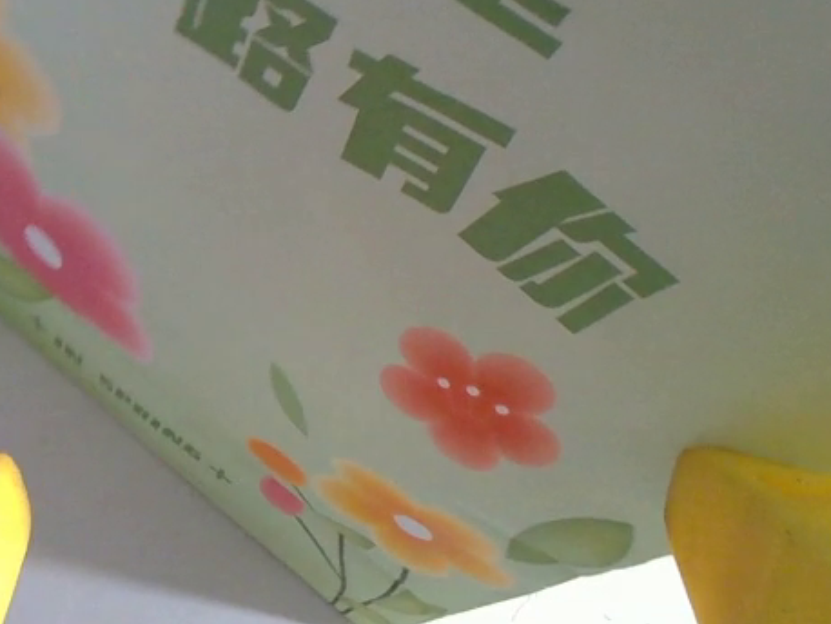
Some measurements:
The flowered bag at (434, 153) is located 4.6 centimeters from the end effector's fingertips.
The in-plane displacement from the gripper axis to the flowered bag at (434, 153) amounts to 1.0 centimeters to the right and 4.5 centimeters up.
